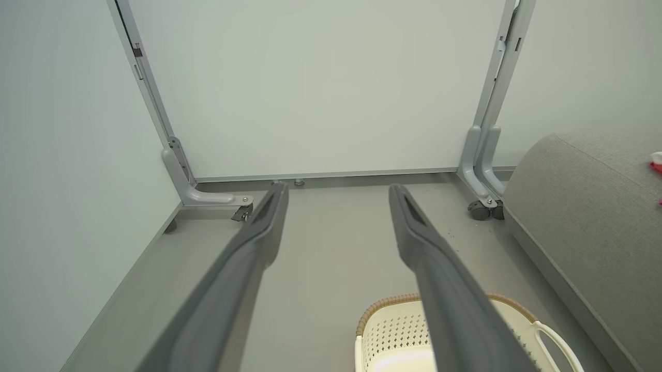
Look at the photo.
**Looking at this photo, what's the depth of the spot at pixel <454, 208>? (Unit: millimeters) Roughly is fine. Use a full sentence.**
The distance from the camera to the spot at pixel <454, 208> is 834 mm.

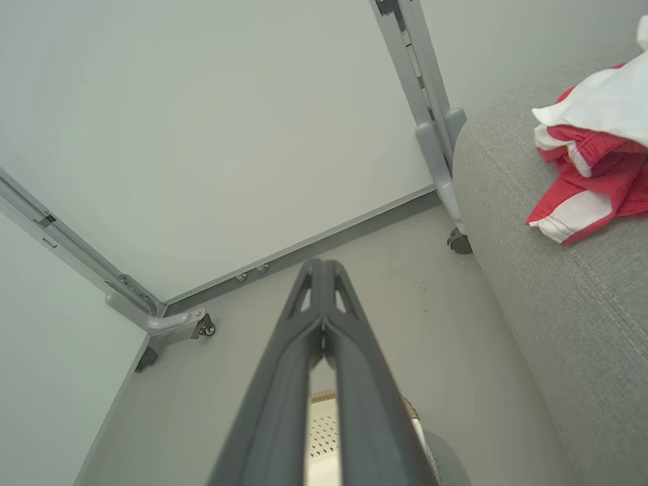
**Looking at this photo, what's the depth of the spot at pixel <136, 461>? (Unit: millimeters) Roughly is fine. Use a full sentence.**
The distance from the camera to the spot at pixel <136, 461> is 782 mm.

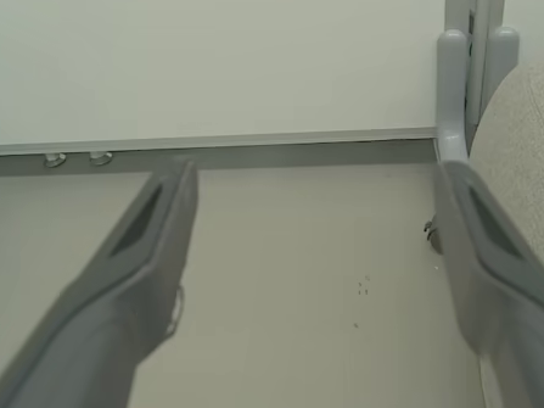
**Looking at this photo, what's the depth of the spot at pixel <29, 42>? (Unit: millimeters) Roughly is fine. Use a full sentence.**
The distance from the camera to the spot at pixel <29, 42> is 871 mm.

